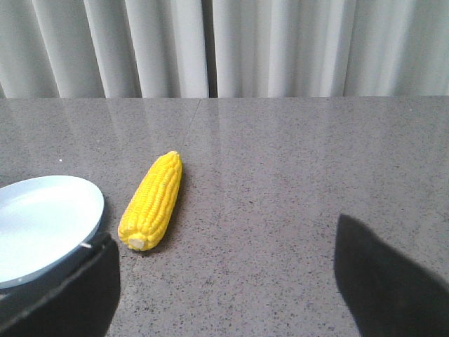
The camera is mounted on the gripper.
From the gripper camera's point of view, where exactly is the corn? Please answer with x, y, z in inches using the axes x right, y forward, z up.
(-3.3, 14.7, -2.7)
